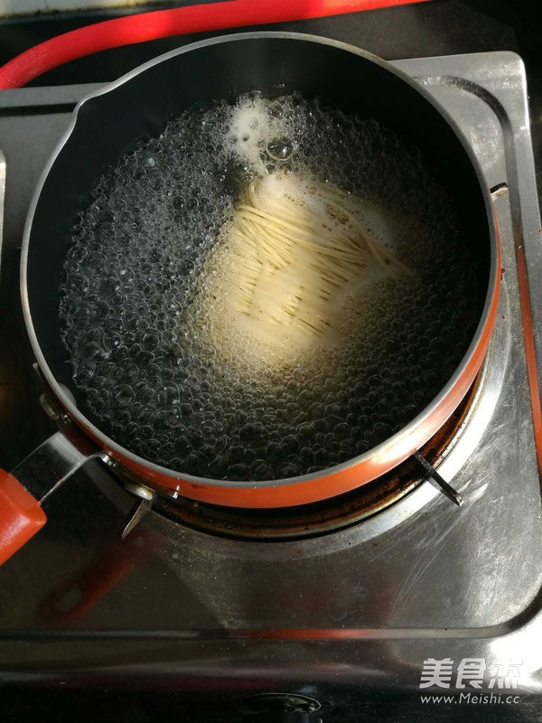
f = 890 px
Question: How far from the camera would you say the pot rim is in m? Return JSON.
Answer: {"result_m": 0.302}

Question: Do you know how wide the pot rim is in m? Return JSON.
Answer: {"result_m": 0.165}

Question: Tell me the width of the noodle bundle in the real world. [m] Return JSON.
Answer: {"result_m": 0.085}

